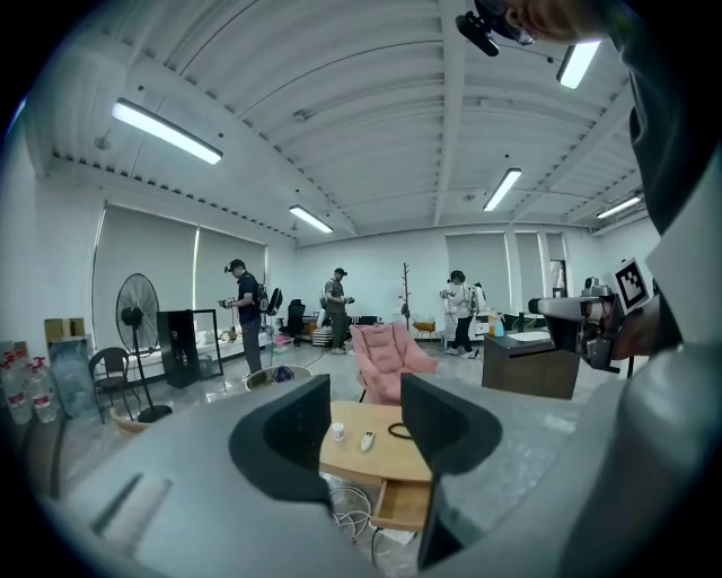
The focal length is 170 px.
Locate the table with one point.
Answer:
(367,454)

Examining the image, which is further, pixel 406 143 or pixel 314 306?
pixel 314 306

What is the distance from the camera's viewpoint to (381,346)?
5.610ft

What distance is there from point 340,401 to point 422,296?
3133 millimetres

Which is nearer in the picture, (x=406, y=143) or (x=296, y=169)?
(x=406, y=143)

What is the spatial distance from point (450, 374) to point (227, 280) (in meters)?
4.297

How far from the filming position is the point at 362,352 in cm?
150.3

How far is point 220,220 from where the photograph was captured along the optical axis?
2568mm

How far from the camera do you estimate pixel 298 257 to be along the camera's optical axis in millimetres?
4713

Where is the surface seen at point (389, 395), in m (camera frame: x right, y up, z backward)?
(0.193, -0.761, -1.130)

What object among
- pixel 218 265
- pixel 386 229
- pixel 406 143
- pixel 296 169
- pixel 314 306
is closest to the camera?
pixel 406 143

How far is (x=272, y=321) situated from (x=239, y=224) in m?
2.359

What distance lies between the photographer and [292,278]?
461.3cm

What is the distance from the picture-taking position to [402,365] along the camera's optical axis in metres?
1.580

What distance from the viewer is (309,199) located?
8.856 feet

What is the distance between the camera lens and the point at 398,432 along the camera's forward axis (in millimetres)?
710

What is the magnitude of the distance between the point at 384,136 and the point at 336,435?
2531 millimetres

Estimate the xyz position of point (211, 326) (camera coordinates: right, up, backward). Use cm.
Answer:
(-225.5, -51.7, -201.1)
